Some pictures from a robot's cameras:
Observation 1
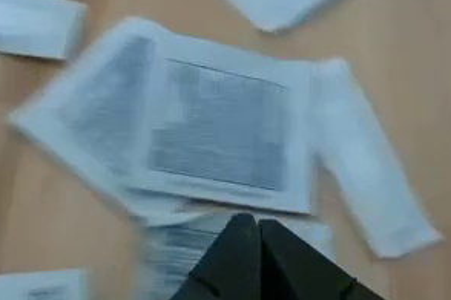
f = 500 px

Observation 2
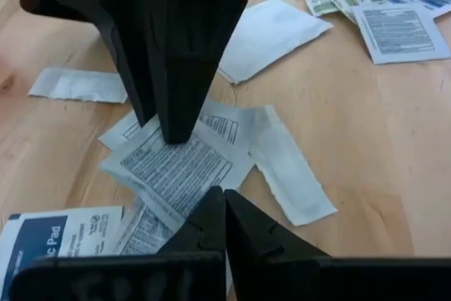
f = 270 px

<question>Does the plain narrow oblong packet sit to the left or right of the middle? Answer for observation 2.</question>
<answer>right</answer>
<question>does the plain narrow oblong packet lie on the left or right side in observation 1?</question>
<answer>right</answer>
